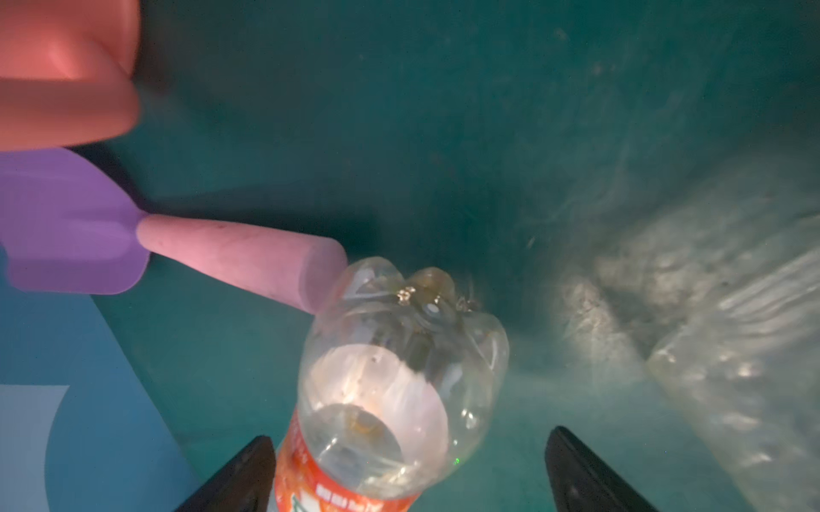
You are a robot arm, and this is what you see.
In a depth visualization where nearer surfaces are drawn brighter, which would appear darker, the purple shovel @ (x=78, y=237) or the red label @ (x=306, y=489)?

The purple shovel

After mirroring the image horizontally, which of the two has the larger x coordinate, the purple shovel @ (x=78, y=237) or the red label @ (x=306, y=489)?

The purple shovel

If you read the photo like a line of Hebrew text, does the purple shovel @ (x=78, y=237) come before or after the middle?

After

